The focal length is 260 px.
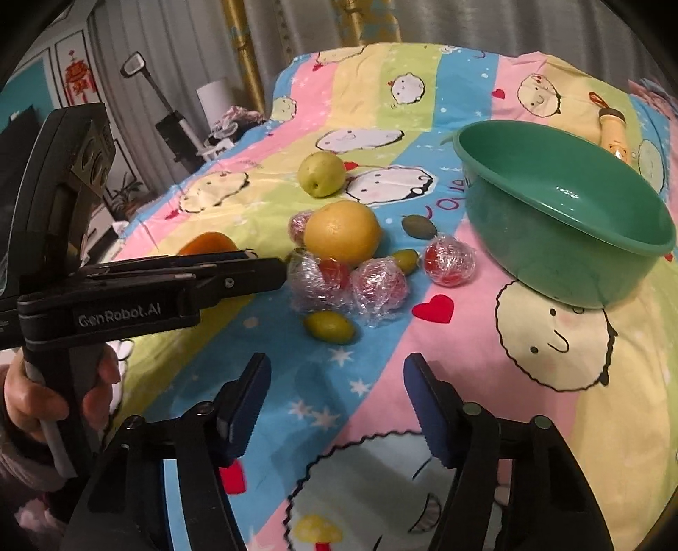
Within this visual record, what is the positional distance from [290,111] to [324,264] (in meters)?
0.62

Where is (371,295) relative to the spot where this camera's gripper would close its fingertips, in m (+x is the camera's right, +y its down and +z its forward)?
(0.019, -0.033, 0.025)

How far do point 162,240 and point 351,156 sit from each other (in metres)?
0.32

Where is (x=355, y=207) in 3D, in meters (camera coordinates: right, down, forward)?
(0.013, -0.059, 0.181)

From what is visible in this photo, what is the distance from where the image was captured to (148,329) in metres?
0.08

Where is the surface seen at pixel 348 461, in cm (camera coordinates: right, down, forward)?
(0.5, 8.3, 10.6)

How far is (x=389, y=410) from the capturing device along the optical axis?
122 millimetres

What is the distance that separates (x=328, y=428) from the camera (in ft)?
0.40

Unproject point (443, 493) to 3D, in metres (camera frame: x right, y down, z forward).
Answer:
(0.049, 0.094, 0.085)

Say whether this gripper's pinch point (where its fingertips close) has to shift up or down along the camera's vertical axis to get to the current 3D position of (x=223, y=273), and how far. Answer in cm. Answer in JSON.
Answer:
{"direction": "up", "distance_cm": 4.4}

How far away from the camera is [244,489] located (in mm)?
100

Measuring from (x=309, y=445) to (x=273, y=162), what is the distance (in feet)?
1.44

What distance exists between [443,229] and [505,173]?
11.1cm

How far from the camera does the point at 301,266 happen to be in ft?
0.54

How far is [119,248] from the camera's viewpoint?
348 mm

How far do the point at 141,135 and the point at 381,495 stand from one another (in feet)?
7.79

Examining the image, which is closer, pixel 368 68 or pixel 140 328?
pixel 140 328

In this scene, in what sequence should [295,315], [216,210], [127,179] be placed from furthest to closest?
1. [127,179]
2. [216,210]
3. [295,315]

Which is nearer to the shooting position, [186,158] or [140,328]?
[140,328]

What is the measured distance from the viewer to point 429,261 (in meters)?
0.17

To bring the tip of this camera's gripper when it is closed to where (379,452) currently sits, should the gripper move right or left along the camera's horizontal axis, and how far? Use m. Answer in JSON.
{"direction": "right", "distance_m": 0.019}

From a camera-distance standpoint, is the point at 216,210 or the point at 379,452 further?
the point at 216,210

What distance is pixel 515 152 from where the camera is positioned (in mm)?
200

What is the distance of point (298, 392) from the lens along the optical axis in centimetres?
13.9

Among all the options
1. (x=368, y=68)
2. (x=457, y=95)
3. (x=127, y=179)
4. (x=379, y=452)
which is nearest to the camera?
(x=379, y=452)

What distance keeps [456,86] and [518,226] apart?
0.46 m

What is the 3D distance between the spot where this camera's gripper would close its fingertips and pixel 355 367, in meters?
0.02
